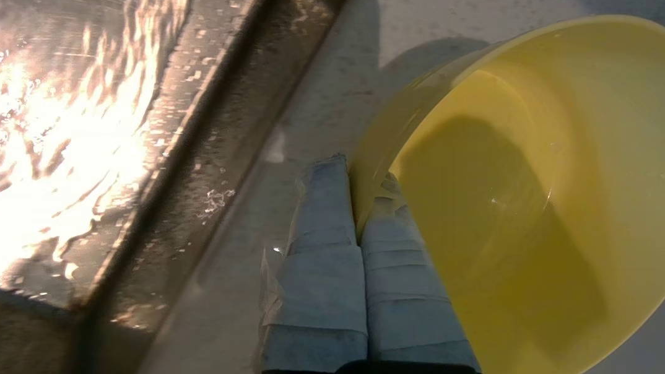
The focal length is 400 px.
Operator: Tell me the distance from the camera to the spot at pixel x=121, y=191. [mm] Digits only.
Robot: 343
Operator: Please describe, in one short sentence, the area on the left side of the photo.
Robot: It is a shiny metal surface that strongly reflects light.
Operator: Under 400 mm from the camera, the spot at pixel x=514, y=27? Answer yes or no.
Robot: yes
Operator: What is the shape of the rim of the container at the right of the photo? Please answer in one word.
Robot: Round
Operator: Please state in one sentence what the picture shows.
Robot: The picture shows a gripper with two fingers wrapped in pale tape at the rim of a yellow bowl-like container, on a light surface beside a shiny metal area.
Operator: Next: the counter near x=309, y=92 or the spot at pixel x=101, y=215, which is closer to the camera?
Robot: counter near x=309, y=92
